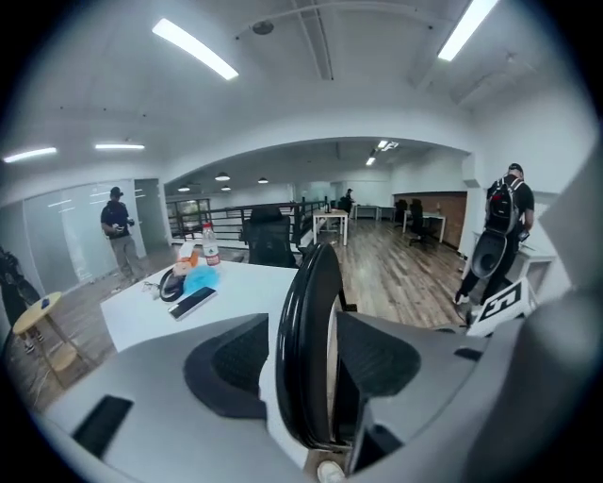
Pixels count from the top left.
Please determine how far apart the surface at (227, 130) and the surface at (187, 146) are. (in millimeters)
1583 mm
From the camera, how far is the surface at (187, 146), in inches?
116.0 in
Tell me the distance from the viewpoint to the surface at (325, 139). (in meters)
2.275 m
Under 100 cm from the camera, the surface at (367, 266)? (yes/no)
no
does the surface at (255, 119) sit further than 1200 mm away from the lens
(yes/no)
yes
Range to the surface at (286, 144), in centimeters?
248.9 cm
